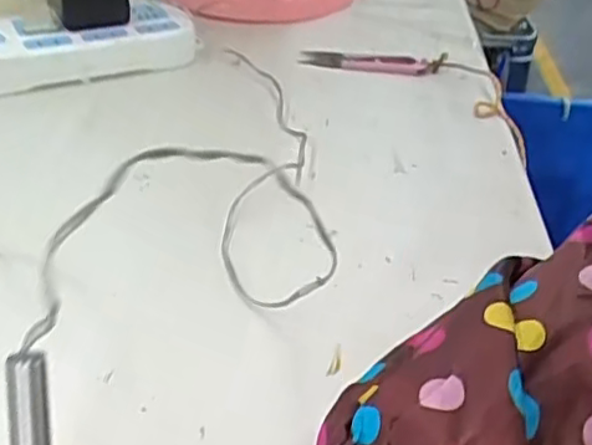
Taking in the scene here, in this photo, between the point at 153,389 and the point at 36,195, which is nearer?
the point at 153,389

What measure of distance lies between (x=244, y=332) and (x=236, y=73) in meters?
0.293

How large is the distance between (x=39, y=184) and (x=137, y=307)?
5.56 inches

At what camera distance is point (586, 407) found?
260mm

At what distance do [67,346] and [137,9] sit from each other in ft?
1.176

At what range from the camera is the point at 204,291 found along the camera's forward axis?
393mm

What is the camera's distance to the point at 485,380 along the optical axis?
0.245m

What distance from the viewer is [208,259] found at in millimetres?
414

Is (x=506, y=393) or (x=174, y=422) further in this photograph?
(x=174, y=422)

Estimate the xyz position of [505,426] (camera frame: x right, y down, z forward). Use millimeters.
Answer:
(67, 65, 232)

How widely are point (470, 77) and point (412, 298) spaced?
0.262m

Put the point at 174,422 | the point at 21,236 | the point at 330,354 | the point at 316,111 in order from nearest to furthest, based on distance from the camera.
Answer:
the point at 174,422 → the point at 330,354 → the point at 21,236 → the point at 316,111

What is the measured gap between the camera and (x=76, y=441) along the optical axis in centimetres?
30.6

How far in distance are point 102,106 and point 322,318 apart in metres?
0.263

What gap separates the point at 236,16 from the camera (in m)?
0.720

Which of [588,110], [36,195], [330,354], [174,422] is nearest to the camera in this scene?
[174,422]

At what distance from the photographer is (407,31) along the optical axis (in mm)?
666

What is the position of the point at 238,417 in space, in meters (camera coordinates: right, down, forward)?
(-0.026, 0.086, 0.324)

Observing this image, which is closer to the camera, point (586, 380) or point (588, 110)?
point (586, 380)

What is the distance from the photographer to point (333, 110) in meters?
0.556

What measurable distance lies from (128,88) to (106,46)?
35mm

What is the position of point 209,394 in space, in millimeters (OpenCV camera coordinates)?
(-39, 79, 335)

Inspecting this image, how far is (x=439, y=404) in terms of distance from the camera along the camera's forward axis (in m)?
0.239
